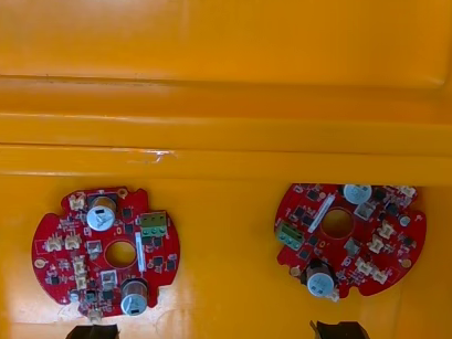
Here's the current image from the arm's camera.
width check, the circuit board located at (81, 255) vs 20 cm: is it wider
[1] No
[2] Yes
1

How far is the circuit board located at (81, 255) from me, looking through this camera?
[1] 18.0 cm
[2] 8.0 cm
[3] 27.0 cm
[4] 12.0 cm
3

